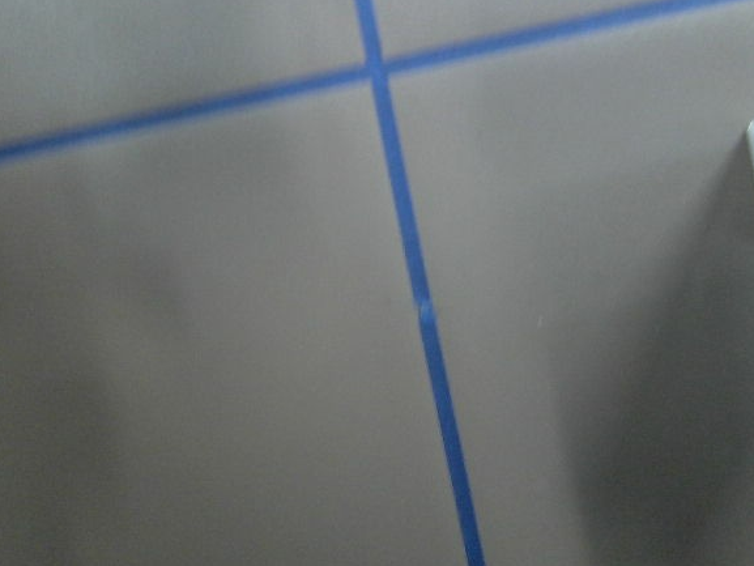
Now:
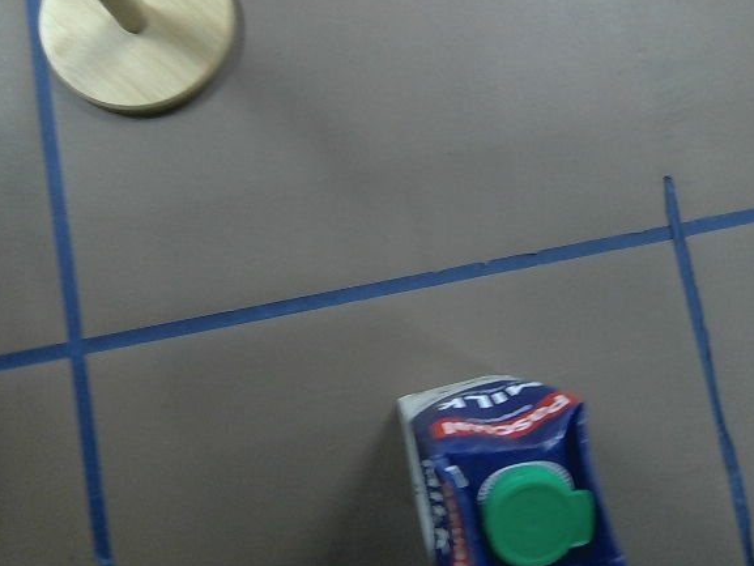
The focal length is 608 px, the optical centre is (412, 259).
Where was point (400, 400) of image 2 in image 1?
[752, 123]
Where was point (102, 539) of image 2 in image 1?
[418, 277]
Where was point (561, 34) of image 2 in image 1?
out of view
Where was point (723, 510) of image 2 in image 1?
out of view
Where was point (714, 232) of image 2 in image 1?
out of view
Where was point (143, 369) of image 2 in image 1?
[453, 92]
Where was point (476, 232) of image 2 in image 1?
out of view
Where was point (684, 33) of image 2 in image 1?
out of view
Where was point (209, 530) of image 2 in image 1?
[534, 268]
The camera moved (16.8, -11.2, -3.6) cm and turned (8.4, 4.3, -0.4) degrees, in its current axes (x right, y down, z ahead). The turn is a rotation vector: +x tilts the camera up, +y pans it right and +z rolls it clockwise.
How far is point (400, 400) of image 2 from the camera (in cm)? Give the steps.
Match in image 1: (752, 123)
Lens distortion: small
Without the rotation = (752, 123) rotated by (-8.4, -4.3, 0.4) degrees = (689, 220)
Shift in x = 689 − 400 = 289 px
Pixels from centre = 689 − 412 = 277 px
Depth = (focal length × move right − pixels from centre × move ahead) / shift = (608 × 16.8 − 277 × (-3.6)) / 289 = (10214.4 − (-997.2)) / 289 = 11211.6 / 289 = 38.8 cm
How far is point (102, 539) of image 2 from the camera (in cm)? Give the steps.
Match in image 1: (418, 277)
Lens distortion: small
Without the rotation = (418, 277) rotated by (-8.4, -4.3, 0.4) degrees = (372, 367)
Shift in x = 372 − 102 = 270 px
Pixels from centre = 372 − 412 = -40 px
Depth = (focal length × move right − pixels from centre × move ahead) / shift = (608 × 16.8 − (-40) × (-3.6)) / 270 = (10214.4 − 144) / 270 = 10070.4 / 270 = 37.3 cm
